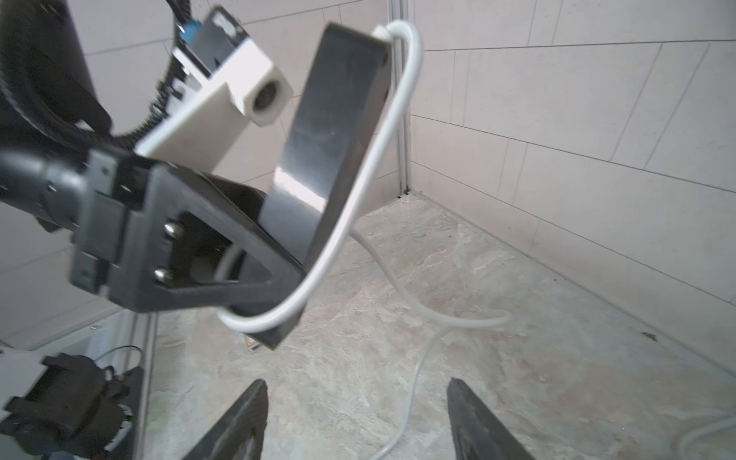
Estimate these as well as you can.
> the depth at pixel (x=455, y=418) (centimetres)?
approximately 8.9 centimetres
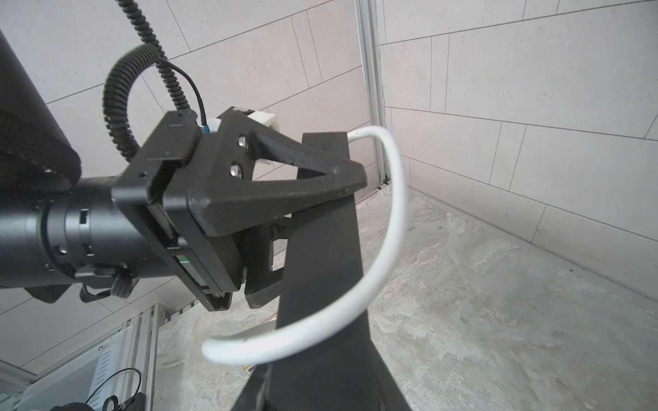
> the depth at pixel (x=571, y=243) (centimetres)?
approximately 38.7 centimetres
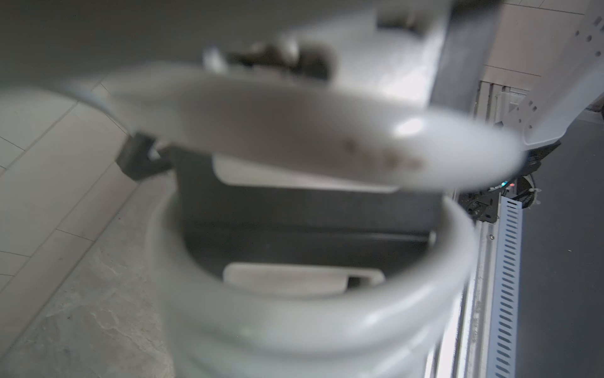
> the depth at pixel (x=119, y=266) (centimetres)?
approximately 45.5 centimetres
